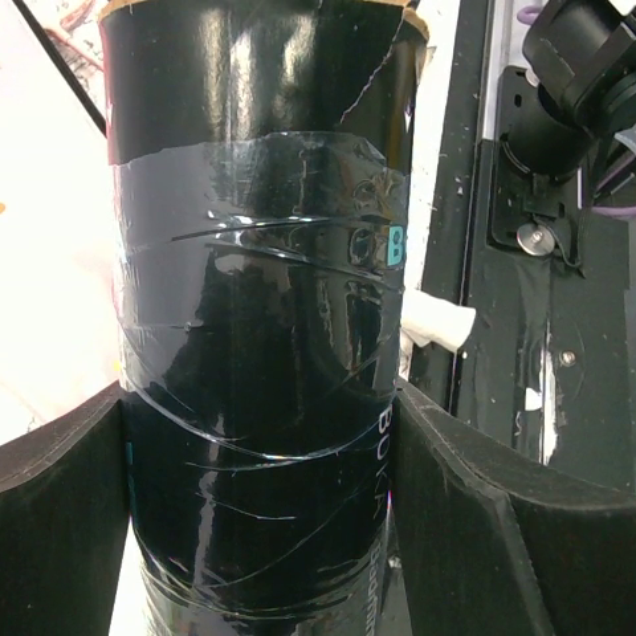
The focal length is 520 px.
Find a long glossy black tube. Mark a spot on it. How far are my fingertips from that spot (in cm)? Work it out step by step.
Where the fingertips would meet: at (264, 389), depth ≈ 14.9 cm
Long glossy black tube: at (261, 115), depth ≈ 8.3 cm
Forward = object depth - fingertip depth = 8.3 - 14.9 = -6.6 cm
Right of the fingertips ≈ 0.2 cm
Down from the fingertips ≈ -5.2 cm
Total distance = √(forward² + right² + down²) = √((-6.6)² + 0.2² + (-5.2)²) = 8.4 cm
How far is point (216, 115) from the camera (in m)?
0.08
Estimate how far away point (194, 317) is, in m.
0.09
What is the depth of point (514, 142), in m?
0.42
